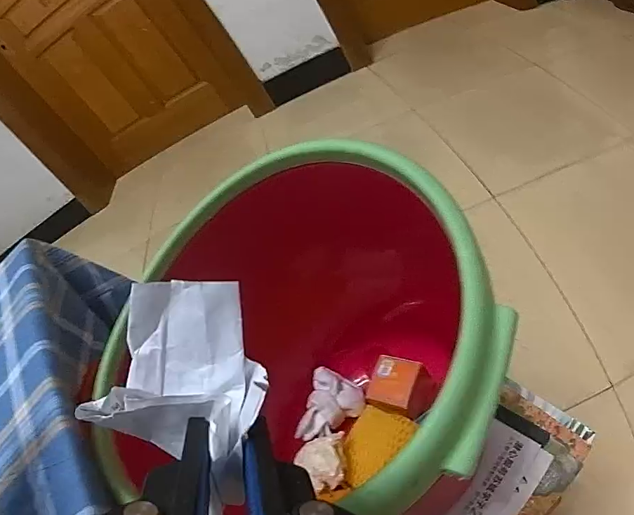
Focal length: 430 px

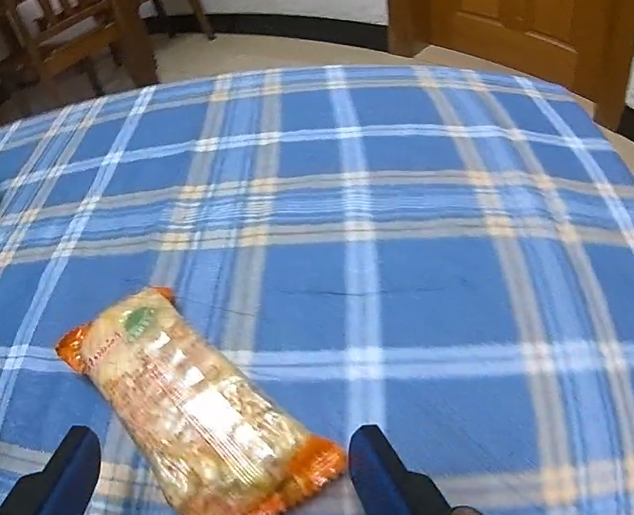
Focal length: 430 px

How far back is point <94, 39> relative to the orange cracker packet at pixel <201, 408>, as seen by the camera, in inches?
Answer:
42.2
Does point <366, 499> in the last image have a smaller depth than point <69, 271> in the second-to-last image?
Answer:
Yes
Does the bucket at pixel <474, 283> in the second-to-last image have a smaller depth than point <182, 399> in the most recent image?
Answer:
No
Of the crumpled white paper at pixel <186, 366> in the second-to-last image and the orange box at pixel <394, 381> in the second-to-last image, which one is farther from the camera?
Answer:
orange box
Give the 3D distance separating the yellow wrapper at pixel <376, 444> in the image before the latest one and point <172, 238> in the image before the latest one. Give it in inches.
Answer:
9.8
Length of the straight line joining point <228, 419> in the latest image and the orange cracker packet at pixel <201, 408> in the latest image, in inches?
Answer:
0.4
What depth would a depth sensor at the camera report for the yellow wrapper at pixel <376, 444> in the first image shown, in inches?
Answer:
14.1
